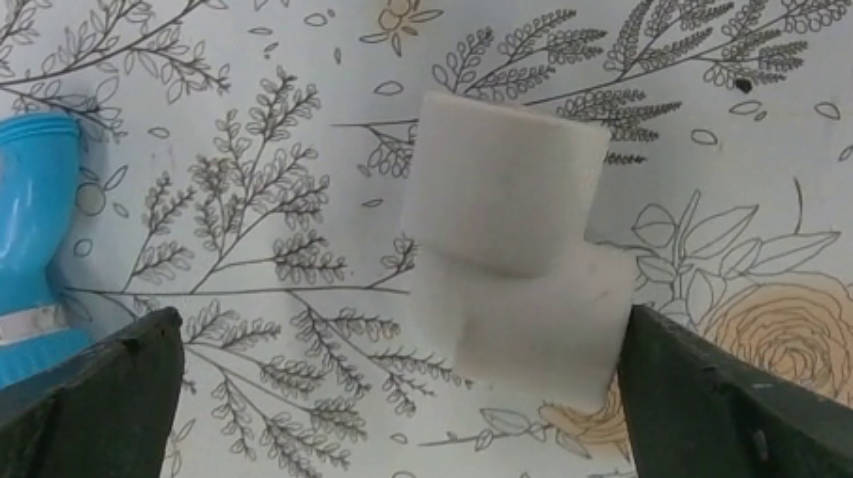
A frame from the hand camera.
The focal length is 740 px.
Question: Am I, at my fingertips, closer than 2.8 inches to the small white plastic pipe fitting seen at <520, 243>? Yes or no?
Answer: Yes

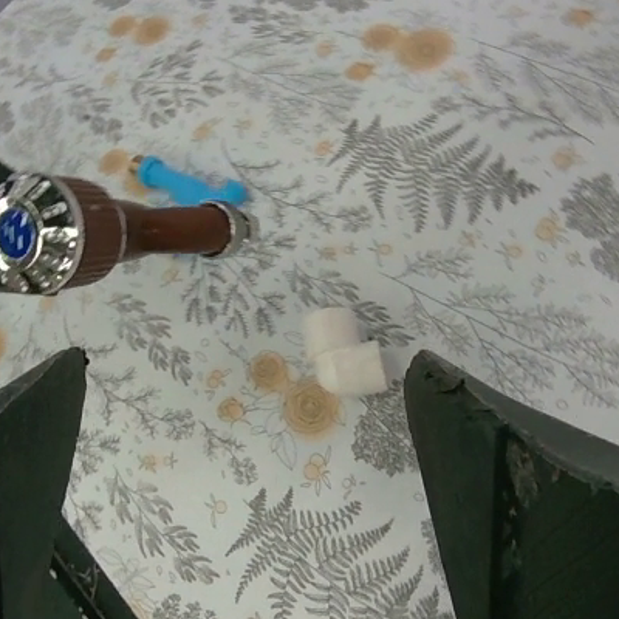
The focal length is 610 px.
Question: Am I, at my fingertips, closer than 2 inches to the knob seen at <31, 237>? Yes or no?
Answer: No

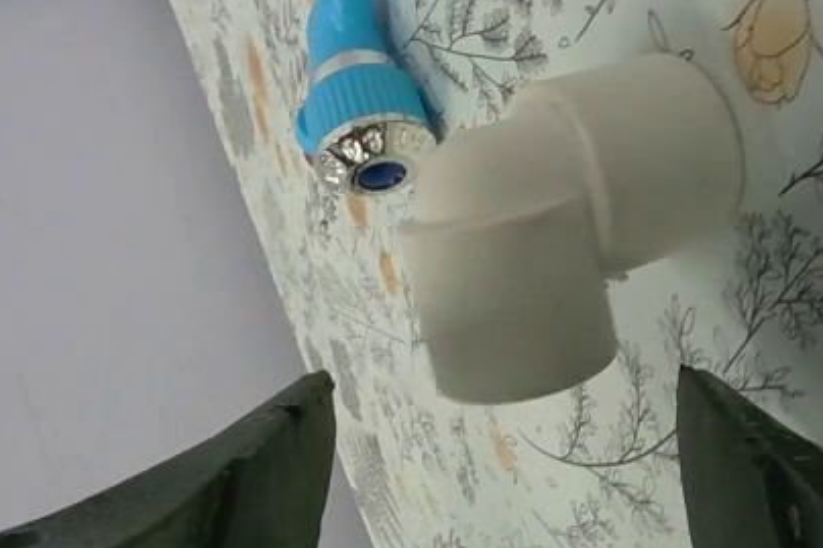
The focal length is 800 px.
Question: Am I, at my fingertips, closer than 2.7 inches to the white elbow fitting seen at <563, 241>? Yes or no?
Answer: Yes

